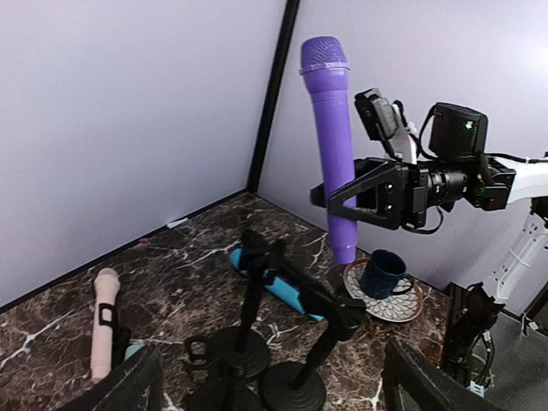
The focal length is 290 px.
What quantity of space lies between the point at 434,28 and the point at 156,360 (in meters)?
0.82

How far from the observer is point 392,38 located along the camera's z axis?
62.9 centimetres

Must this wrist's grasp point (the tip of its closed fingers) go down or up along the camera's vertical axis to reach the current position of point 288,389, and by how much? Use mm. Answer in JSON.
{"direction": "down", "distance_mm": 229}

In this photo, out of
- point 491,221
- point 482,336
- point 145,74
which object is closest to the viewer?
point 145,74

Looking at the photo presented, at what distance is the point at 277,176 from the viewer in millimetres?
981

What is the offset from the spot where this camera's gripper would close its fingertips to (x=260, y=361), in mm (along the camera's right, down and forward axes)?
(-12, 199, 343)

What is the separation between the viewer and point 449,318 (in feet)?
1.99

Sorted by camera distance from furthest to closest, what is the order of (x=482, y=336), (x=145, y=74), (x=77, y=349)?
1. (x=482, y=336)
2. (x=145, y=74)
3. (x=77, y=349)

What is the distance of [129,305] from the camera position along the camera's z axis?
487mm

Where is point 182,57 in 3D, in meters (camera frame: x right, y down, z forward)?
(-0.179, -0.317, 0.555)

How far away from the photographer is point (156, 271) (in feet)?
1.90

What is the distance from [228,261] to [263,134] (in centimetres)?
45.6

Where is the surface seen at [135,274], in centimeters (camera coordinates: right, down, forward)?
(-27.1, 13.9, 55.7)

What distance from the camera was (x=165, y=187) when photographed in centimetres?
69.1

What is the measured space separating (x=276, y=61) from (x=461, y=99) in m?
0.54

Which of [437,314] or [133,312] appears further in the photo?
[437,314]

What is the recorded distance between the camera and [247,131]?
87.7 centimetres

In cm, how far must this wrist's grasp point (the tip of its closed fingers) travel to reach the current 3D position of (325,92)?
21.4

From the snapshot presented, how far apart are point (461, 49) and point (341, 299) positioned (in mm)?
668

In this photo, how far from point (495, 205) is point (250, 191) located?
81.6cm

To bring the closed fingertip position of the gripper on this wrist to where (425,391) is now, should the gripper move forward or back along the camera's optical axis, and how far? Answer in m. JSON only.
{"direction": "back", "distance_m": 0.032}

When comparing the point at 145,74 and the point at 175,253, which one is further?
the point at 175,253

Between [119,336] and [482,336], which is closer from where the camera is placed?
[119,336]

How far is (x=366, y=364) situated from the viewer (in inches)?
18.68

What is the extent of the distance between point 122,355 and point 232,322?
0.21 m

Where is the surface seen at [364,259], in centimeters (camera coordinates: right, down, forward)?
(24.7, 13.2, 71.1)

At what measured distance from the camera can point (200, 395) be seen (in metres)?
0.36
